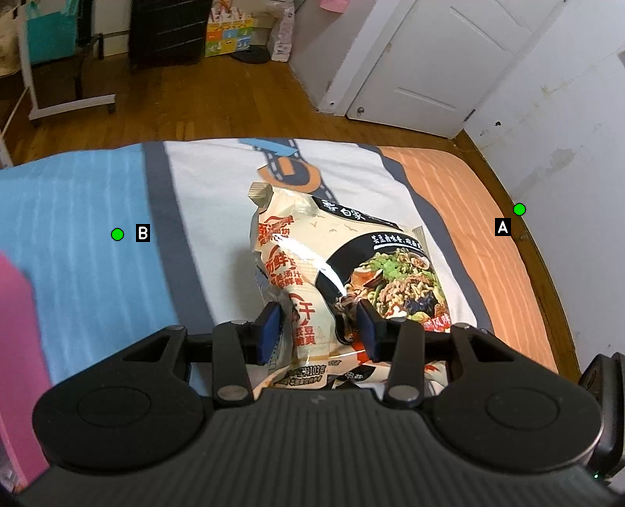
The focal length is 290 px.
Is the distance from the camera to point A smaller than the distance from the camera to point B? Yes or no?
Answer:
no
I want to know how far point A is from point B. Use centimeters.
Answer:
173.7
